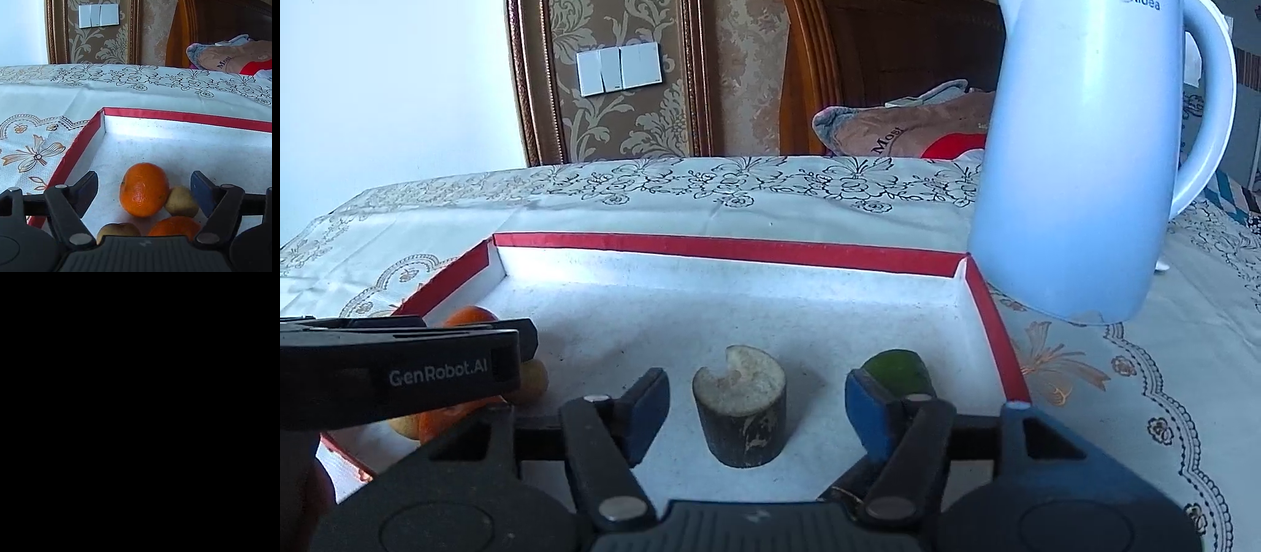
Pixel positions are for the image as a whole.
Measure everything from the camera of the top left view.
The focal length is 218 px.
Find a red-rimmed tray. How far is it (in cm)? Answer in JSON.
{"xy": [205, 118], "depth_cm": 24.9}
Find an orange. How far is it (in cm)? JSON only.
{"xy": [144, 189], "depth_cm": 15.1}
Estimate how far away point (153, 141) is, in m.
0.253
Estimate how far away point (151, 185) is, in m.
0.153
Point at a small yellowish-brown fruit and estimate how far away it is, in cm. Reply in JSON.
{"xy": [182, 202], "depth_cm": 15.6}
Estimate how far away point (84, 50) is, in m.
0.798
